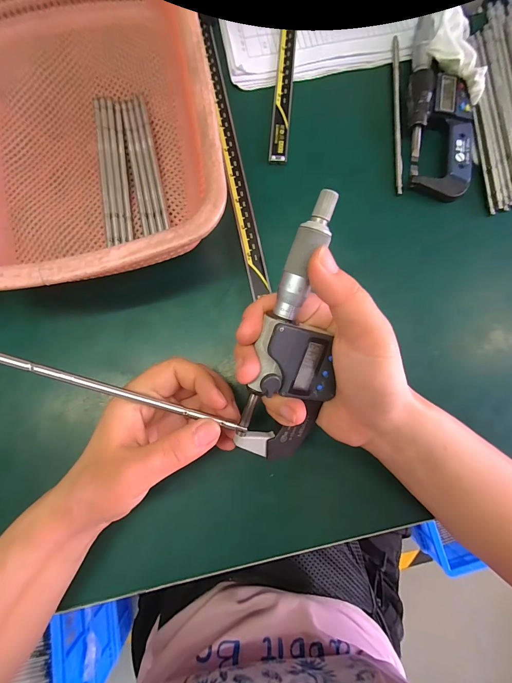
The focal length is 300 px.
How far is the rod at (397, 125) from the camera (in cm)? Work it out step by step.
Edge pixels: (394, 35), (399, 195)
Physical size ≈ 14.6 cm
Size in pixels = √((399 - 394)² + (195 - 35)²) = 160 px
Distance = focal length × physical size / size in pixels = 300 × 14.6 / 160 = 27.4 cm
